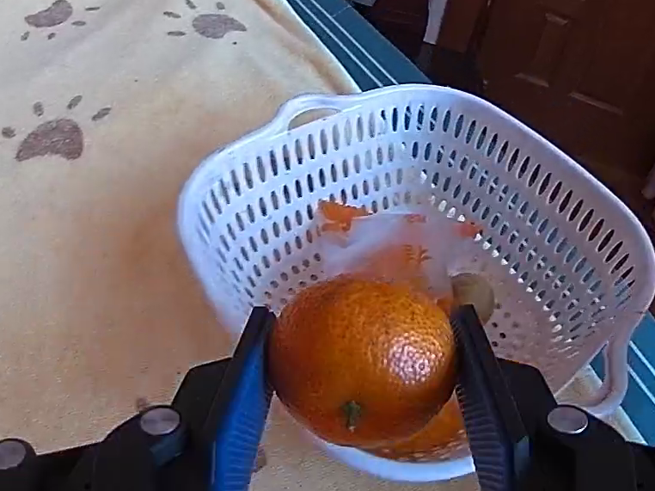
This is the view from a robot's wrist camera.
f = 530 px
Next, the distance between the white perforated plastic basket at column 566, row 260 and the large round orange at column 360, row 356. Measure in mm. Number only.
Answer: 173
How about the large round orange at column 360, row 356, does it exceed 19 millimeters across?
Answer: yes
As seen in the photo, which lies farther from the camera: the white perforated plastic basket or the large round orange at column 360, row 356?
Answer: white perforated plastic basket
